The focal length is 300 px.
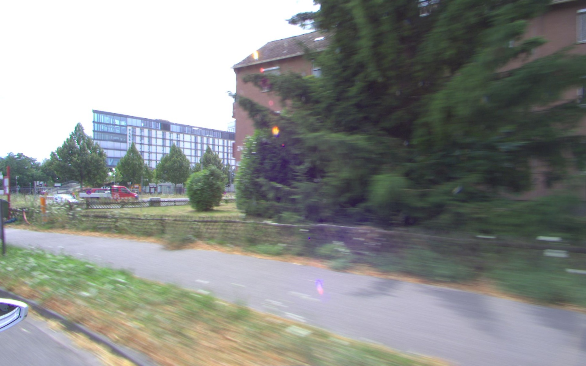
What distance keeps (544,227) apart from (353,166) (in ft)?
10.5

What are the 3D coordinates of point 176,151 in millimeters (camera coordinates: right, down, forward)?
(-29724, -9008, 76433)

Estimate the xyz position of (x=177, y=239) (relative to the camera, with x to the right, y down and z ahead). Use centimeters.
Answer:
(-282, 120, 728)

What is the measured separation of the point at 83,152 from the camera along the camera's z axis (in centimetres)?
5927

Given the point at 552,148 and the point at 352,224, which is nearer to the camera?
the point at 352,224

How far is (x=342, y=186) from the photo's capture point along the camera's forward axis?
6.75 m

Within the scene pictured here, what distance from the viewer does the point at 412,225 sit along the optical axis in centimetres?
738

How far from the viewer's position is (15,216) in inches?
485

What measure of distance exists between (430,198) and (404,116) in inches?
95.5

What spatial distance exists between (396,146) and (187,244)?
5.84 meters

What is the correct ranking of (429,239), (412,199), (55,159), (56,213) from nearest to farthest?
(429,239) < (412,199) < (56,213) < (55,159)

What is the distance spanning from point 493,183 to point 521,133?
7.62 ft

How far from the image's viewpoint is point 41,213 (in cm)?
1161

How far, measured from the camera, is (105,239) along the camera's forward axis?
28.6 ft

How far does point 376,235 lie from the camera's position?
17.6 feet

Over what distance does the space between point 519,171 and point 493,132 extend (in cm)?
232

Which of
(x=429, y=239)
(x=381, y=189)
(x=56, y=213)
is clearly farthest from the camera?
(x=56, y=213)

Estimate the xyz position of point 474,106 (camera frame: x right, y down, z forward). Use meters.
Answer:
(3.23, -1.41, 5.34)

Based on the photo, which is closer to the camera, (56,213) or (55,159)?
(56,213)

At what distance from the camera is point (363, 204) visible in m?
7.36

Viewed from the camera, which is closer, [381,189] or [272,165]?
[381,189]

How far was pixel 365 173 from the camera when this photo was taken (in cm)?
599

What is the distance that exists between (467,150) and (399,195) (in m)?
4.04
